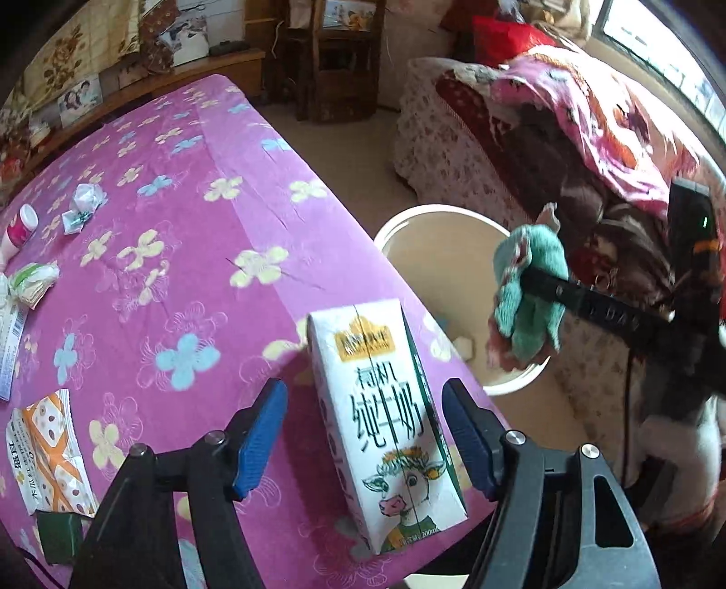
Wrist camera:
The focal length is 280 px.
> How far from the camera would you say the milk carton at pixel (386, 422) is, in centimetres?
Its depth is about 11.0 centimetres.
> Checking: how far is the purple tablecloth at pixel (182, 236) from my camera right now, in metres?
The purple tablecloth at pixel (182, 236) sits about 0.187 metres away.
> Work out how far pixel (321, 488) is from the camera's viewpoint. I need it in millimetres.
Its depth is about 124 millimetres.
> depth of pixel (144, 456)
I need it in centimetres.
That's 5.8 centimetres.
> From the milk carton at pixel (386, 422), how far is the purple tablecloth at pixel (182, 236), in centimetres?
Around 20.5 centimetres.
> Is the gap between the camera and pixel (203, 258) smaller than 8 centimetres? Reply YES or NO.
NO
